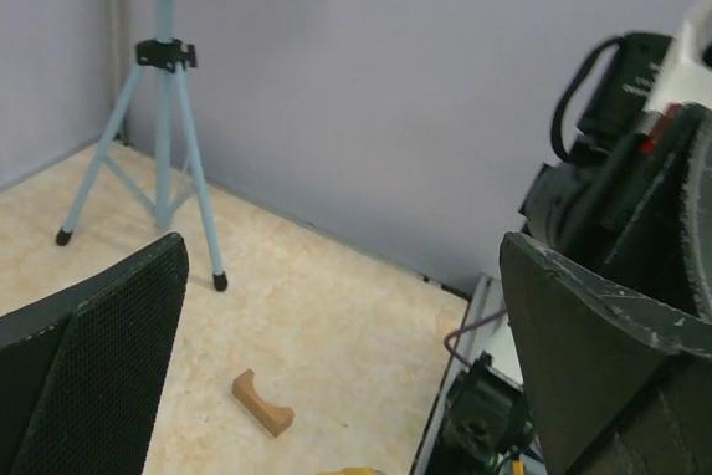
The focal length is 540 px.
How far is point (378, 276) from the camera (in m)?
0.831
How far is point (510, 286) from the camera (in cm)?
13.9
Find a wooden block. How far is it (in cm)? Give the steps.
Location: (275, 418)
Edges: (237, 377), (287, 427)
Size in the image = sqrt((287 - 237)^2 + (427 - 377)^2) = 71 px
Physical size: about 7.9 cm
Distance = focal length * physical size / size in the image = 540 * 7.9 / 71 = 60.1 cm
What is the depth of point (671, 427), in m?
0.071
